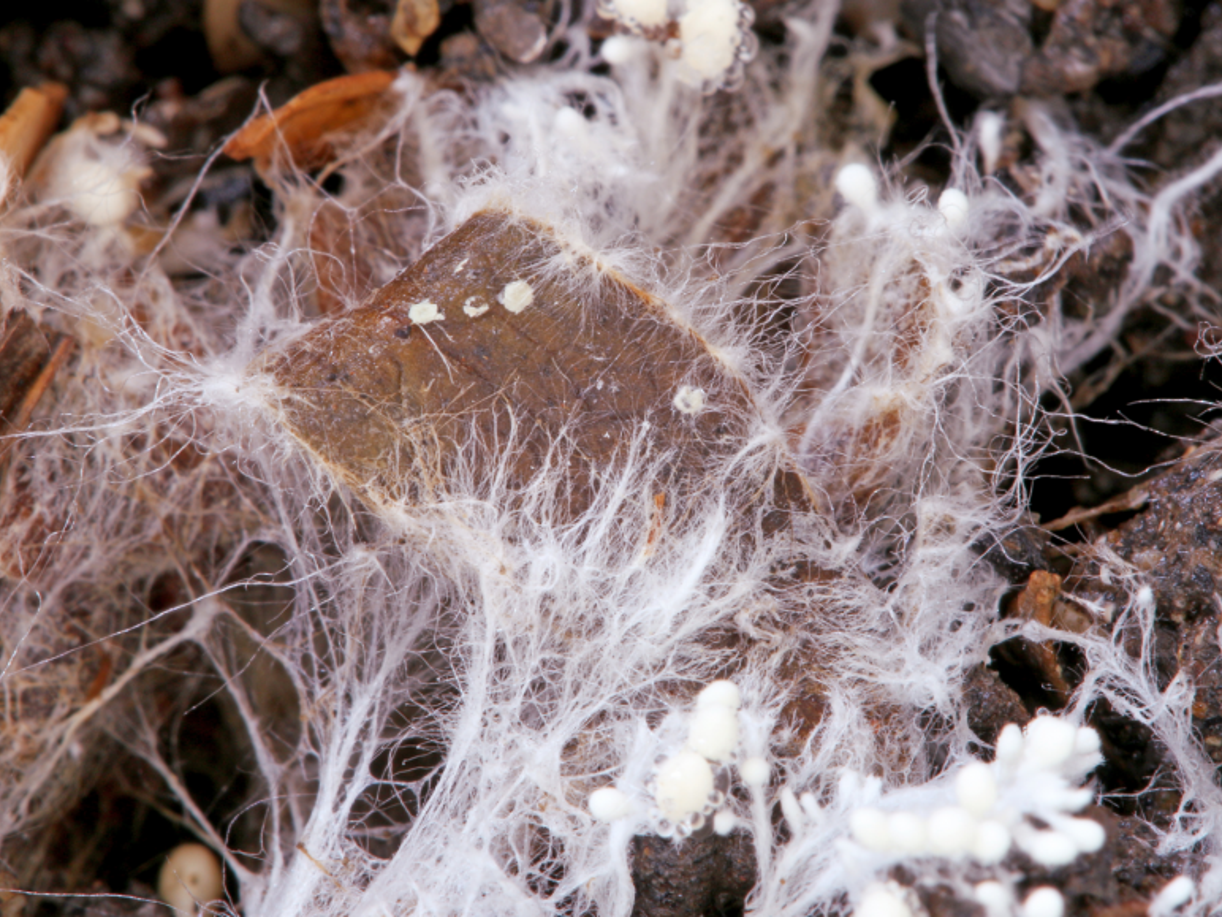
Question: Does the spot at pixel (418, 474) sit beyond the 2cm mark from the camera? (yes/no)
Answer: yes

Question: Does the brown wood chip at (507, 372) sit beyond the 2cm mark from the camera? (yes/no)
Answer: yes

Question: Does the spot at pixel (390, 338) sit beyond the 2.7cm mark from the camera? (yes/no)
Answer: yes

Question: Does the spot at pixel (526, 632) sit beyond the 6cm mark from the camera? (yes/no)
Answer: no

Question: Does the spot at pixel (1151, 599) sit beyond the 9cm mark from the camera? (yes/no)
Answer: no

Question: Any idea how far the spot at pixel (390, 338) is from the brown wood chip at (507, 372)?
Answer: 0.4cm

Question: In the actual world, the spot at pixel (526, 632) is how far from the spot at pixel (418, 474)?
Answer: 0.6cm

